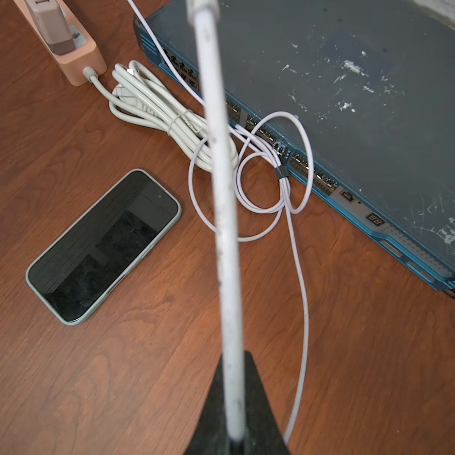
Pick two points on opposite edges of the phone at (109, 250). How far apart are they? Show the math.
Physical size ≈ 7.5 cm
Edge pixels: (78, 219), (130, 271)
Apparent size = √((130 − 78)² + (271 − 219)²) = 74 px
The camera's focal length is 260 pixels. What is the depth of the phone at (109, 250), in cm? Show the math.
Distance from the camera = focal length × physical size / apparent size = 260 × 7.5 / 74 = 26.4 cm
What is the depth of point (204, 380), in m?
0.236
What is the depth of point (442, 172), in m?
0.275
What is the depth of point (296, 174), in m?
0.304
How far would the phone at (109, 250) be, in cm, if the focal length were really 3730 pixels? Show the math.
Distance from the camera = focal length × physical size / apparent size = 3730 × 7.5 / 74 = 378.0 cm
